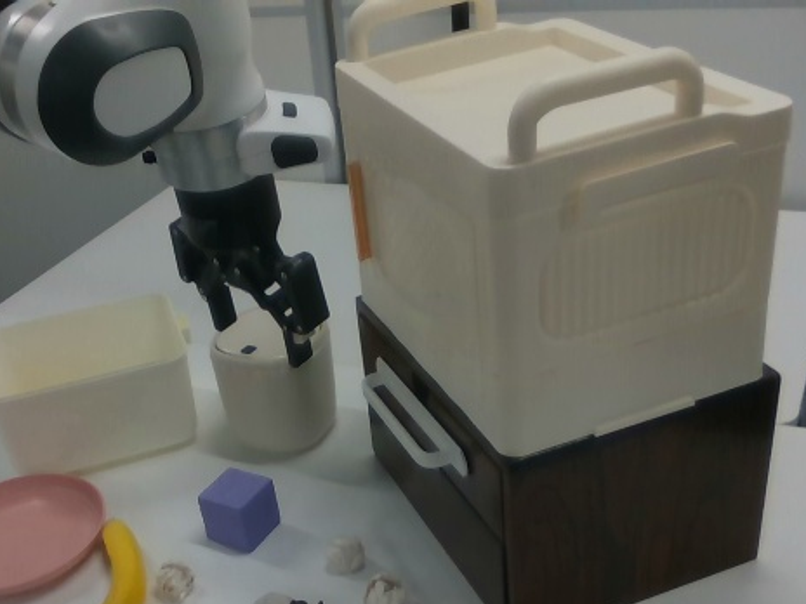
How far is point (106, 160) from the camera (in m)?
0.665
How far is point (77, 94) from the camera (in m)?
0.621
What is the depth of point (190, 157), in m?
0.726
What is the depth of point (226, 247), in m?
0.780
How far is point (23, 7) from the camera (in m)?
0.650
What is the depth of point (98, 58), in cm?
61.8
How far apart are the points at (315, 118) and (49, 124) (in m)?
0.196
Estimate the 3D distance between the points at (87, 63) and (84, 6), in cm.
3.9
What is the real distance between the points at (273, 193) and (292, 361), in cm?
14.0
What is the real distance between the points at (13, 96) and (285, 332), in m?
0.280
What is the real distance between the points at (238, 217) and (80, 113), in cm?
16.6
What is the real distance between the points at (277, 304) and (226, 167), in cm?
12.5
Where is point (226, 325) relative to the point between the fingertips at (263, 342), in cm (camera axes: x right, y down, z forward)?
-3.3, -1.7, 2.4
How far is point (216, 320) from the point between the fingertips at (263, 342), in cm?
4.7
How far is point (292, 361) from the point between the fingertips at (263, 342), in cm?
4.8
